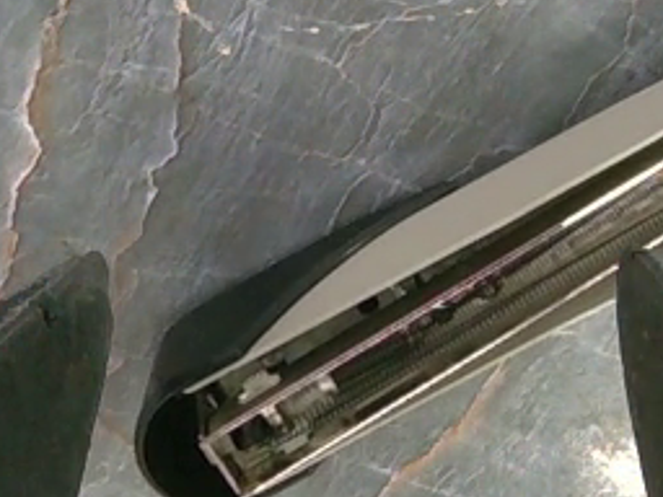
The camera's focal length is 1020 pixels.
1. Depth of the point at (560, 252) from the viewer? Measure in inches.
6.2 in
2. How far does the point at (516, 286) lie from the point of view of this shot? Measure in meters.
0.156 m
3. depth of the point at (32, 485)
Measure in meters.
0.120 m
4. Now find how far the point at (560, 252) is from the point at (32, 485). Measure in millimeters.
84 mm
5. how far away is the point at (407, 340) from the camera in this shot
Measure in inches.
6.0 in
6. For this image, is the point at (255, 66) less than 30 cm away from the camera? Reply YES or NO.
YES
